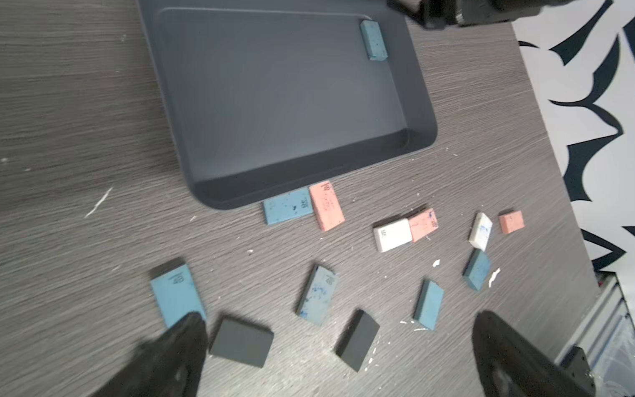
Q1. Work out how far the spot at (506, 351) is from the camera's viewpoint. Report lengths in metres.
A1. I'd say 0.078 m.

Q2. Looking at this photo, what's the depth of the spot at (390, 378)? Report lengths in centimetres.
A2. 30.0 cm, roughly.

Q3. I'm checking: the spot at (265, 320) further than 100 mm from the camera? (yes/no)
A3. Yes

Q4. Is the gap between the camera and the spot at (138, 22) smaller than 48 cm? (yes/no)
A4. Yes

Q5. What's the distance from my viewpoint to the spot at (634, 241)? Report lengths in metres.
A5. Maybe 0.505 m.

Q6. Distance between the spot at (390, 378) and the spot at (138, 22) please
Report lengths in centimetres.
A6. 38.9 cm

